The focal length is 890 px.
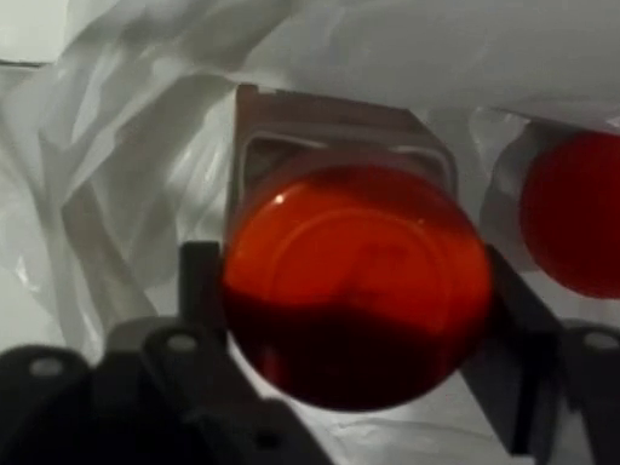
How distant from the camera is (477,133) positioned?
0.812 feet

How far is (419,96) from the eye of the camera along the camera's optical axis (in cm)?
20.0

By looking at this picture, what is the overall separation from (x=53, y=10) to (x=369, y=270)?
13.8cm

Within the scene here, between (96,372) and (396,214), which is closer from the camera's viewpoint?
(96,372)

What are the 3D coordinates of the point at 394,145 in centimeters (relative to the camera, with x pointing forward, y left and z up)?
(17.7, -1.6, 1.7)

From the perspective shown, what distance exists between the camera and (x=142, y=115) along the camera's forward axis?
18.4cm

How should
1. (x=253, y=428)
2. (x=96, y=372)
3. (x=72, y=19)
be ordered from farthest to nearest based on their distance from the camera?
(x=72, y=19) > (x=96, y=372) > (x=253, y=428)

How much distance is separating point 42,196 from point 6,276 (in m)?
0.096

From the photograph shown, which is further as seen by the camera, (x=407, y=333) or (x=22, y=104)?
(x=22, y=104)

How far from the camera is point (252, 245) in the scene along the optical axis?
14.9 cm

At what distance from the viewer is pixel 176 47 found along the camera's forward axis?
0.181 meters

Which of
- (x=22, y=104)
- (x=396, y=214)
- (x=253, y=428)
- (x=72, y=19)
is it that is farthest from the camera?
(x=72, y=19)

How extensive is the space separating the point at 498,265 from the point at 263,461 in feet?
0.252

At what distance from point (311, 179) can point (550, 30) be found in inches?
2.69

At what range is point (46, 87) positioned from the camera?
7.00 inches

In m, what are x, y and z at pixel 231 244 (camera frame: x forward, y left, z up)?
(0.150, 0.013, -0.002)

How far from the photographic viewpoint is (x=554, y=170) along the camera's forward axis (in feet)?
0.765

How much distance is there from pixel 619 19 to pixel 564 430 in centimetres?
9.5

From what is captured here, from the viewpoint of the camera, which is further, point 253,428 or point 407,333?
point 407,333

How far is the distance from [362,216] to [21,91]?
0.080 meters

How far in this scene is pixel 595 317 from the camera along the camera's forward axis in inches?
10.70

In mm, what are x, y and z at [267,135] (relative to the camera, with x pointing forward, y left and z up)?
(176, 9, 19)

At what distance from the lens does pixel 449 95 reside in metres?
0.198
